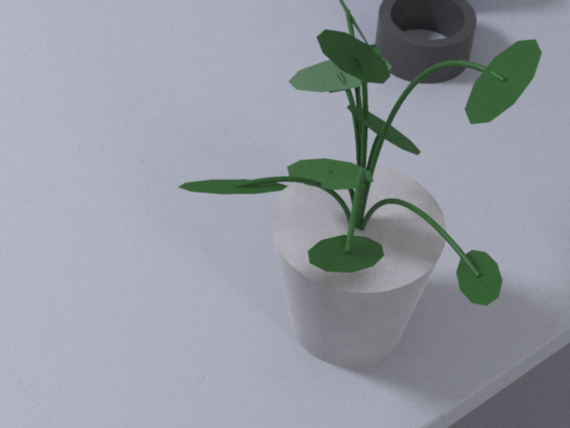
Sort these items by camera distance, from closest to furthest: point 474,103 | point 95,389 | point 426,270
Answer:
point 474,103
point 426,270
point 95,389

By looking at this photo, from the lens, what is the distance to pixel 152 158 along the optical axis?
1.110 metres

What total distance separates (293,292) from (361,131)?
0.451 feet

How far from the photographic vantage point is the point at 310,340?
37.14 inches

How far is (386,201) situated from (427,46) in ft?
1.215

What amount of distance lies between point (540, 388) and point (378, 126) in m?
0.948

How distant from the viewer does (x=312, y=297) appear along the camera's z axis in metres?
0.880

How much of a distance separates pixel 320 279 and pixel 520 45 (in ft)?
0.796

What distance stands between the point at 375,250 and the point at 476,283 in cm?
7.1

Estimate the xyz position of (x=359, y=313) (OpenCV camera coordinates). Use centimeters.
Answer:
(5.6, 7.5, 88.0)

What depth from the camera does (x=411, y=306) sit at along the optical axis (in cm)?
90.9

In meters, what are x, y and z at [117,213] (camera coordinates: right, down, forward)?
(-0.152, 0.000, 1.061)

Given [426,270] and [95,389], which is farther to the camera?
[95,389]

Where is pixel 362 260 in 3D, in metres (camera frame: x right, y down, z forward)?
(0.045, 0.027, 0.688)

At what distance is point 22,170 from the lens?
1.093 m

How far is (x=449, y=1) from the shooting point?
1214 millimetres

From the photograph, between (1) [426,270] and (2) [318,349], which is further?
(2) [318,349]

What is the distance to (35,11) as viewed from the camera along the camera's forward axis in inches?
49.34

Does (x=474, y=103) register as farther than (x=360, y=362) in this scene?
No

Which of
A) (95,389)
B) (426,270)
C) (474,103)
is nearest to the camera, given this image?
(474,103)

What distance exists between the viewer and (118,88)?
117.5cm

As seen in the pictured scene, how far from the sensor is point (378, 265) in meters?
0.871

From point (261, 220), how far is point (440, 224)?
21.3 cm
